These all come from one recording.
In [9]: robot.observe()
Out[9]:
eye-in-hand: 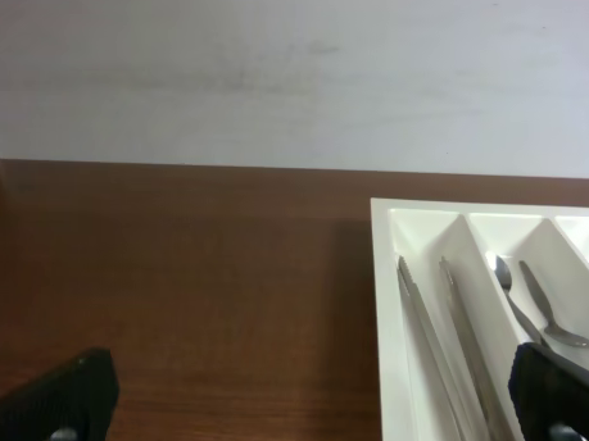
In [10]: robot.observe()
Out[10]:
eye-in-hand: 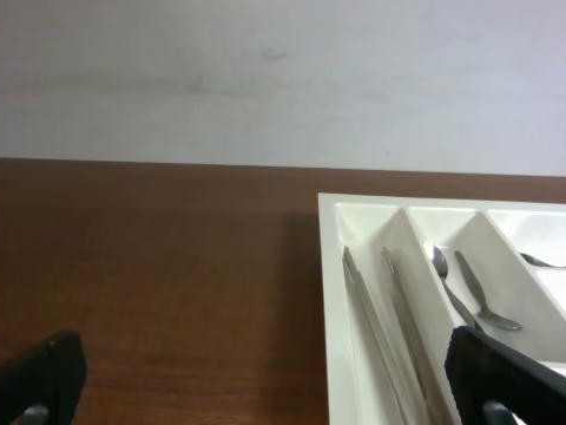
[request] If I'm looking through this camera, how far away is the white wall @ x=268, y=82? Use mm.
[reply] 562 millimeters
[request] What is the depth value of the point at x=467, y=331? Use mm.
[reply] 90 millimeters
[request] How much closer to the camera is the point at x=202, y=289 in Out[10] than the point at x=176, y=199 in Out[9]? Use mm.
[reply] 182 millimeters
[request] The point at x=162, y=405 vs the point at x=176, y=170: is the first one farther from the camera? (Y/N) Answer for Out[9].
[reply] N
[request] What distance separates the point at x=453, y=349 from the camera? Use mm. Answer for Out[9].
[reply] 317 millimeters
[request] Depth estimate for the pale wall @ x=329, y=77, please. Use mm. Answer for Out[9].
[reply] 559 millimeters
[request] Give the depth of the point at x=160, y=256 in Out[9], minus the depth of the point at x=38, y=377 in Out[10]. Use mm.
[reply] 361 millimeters
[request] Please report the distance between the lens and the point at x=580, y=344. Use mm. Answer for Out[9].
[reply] 304 millimeters
